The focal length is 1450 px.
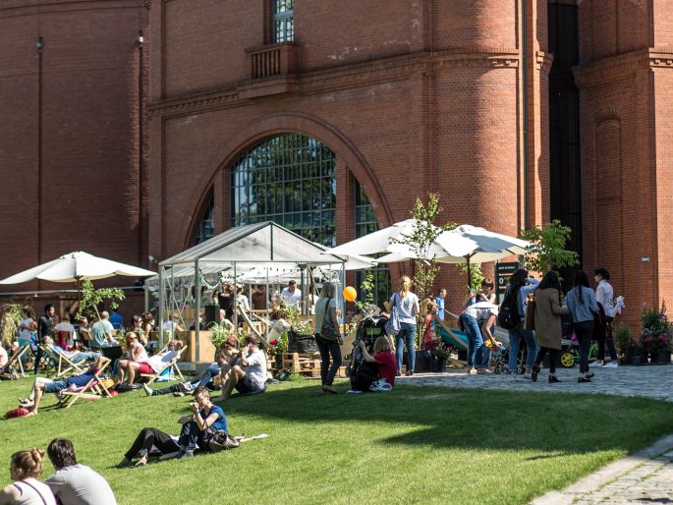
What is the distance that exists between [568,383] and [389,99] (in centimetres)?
1629

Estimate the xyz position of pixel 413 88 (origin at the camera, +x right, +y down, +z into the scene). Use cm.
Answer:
(186, -397, 3492)

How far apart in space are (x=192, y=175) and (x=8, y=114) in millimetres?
8984

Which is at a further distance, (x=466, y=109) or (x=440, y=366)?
(x=466, y=109)

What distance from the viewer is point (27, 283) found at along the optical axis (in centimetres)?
4836

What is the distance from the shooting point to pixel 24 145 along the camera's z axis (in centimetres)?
4772

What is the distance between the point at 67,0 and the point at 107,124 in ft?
13.9

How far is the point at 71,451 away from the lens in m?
13.1

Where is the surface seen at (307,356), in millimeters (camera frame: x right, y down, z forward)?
(-497, 1755, 24650)

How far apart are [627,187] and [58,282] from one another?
72.3 feet

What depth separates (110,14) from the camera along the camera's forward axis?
47109 mm

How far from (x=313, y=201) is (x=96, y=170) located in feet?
37.5

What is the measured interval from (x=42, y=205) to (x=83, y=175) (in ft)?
5.36

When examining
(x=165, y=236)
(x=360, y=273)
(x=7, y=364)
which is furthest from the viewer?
(x=165, y=236)

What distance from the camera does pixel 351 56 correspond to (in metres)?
37.2

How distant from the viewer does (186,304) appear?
29497 mm

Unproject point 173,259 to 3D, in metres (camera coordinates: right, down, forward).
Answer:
(-2.80, 0.12, 25.01)

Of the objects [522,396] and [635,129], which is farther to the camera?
[635,129]

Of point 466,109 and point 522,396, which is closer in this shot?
point 522,396

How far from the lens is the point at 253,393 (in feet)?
72.0

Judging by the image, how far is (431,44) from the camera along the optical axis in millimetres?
34772

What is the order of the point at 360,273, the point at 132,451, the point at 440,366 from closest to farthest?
the point at 132,451, the point at 440,366, the point at 360,273

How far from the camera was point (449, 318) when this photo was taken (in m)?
33.1
